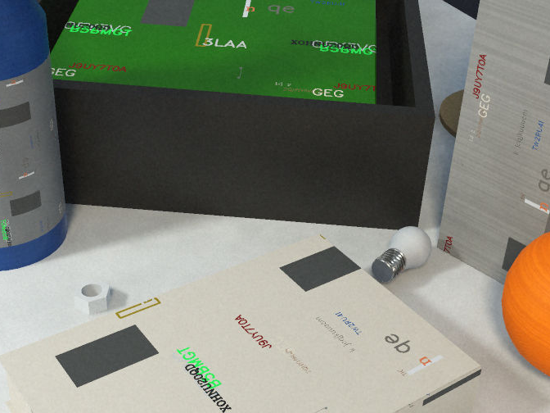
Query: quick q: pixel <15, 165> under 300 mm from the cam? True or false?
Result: False
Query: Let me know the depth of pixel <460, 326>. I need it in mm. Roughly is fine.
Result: 455 mm
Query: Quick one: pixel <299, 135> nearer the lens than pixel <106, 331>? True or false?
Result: False
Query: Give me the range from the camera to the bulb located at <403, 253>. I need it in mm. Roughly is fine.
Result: 476 mm
